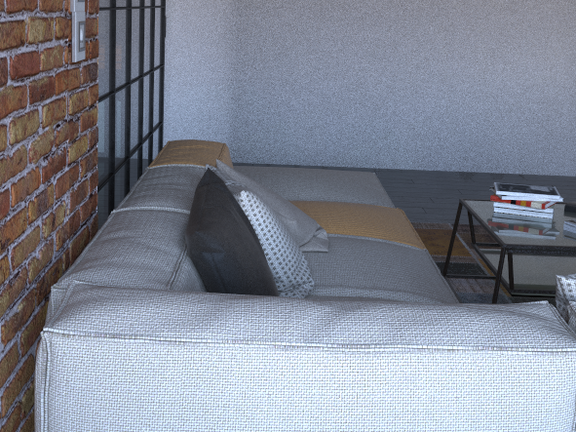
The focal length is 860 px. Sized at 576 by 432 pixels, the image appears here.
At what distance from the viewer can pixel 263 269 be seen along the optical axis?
2292 millimetres

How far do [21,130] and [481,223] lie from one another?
7.14 feet

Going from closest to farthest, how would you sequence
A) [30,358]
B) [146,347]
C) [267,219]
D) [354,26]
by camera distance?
[146,347], [30,358], [267,219], [354,26]

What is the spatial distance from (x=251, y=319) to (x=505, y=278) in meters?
2.07

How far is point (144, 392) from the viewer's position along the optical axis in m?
1.60

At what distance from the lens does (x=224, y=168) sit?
309cm

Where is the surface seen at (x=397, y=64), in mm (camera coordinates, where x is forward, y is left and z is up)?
(6615, -844, 1168)

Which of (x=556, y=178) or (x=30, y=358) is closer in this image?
(x=30, y=358)

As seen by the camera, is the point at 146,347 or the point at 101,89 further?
the point at 101,89

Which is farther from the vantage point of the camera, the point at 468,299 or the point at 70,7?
the point at 468,299

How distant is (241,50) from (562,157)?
2.67m

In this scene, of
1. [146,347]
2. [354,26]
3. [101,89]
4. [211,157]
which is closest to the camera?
[146,347]

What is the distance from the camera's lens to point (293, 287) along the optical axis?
2.59 m

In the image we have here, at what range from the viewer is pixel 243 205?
7.95 feet

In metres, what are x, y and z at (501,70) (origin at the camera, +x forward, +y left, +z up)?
(6.64, -1.66, 1.13)

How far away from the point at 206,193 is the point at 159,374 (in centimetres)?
87

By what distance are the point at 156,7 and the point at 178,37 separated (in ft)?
4.71

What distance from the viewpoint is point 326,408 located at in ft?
5.27

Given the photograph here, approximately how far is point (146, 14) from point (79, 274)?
10.5ft

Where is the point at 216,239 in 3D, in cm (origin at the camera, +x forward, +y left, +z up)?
(211, 17, -6)

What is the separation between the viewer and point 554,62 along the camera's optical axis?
663cm

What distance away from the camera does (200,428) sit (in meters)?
1.60

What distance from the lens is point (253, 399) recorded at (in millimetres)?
1607
